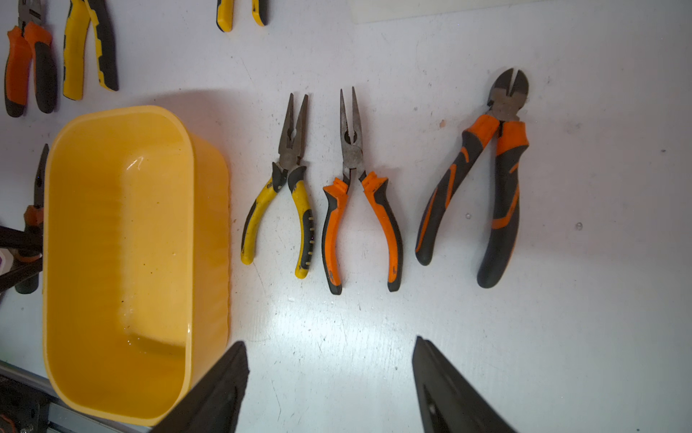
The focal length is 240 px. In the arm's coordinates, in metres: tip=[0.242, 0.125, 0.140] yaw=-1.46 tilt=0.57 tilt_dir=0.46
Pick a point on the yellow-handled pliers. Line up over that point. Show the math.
Yellow-handled pliers: pixel (287, 170)
Going straight down, the gripper lands at: (368, 284)
Offset right in the picture ≈ -0.077 m
Offset up in the picture ≈ 0.100 m
Picture right, in the arm's axes = (cos(yaw), sin(yaw)) = (cos(-1.46), sin(-1.46)) = (0.111, -0.994)
Picture up, in the arm's axes = (-sin(yaw), cos(yaw)) = (0.994, 0.111)
Move = offset right · picture right + offset up · picture up = -0.077 · (0.111, -0.994) + 0.100 · (0.994, 0.111) = (0.091, 0.088) m
Goal = tip + move = (0.242, 0.125) + (0.091, 0.088) = (0.333, 0.213) m
Distance to move = √(0.091² + 0.088²) = 0.127 m
Lined up before the move (within 0.02 m)? 0.127 ≥ 0.02, so no
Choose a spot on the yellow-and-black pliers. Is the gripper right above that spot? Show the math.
Yellow-and-black pliers: pixel (224, 17)
Going straight down, the gripper lands at: (368, 284)
Offset right in the picture ≈ -0.150 m
Offset up in the picture ≈ 0.254 m
Picture right, in the arm's axes = (cos(yaw), sin(yaw)) = (cos(-1.46), sin(-1.46)) = (0.111, -0.994)
Picture up, in the arm's axes = (-sin(yaw), cos(yaw)) = (0.994, 0.111)
Move = offset right · picture right + offset up · picture up = -0.150 · (0.111, -0.994) + 0.254 · (0.994, 0.111) = (0.236, 0.177) m
Goal = tip + move = (0.242, 0.125) + (0.236, 0.177) = (0.478, 0.302) m
Distance to move = √(0.236² + 0.177²) = 0.295 m
Lined up (within 0.02 m)? 0.295 ≥ 0.02, so no
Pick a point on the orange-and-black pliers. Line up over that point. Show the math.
Orange-and-black pliers: pixel (498, 121)
Going straight down, the gripper lands at: (368, 284)
Offset right in the picture ≈ 0.104 m
Offset up in the picture ≈ 0.127 m
Picture right, in the arm's axes = (cos(yaw), sin(yaw)) = (cos(-1.46), sin(-1.46)) = (0.111, -0.994)
Picture up, in the arm's axes = (-sin(yaw), cos(yaw)) = (0.994, 0.111)
Move = offset right · picture right + offset up · picture up = 0.104 · (0.111, -0.994) + 0.127 · (0.994, 0.111) = (0.138, -0.089) m
Goal = tip + move = (0.242, 0.125) + (0.138, -0.089) = (0.380, 0.036) m
Distance to move = √(0.138² + (-0.089)²) = 0.164 m
Lined up before the move (within 0.02 m)? 0.164 ≥ 0.02, so no
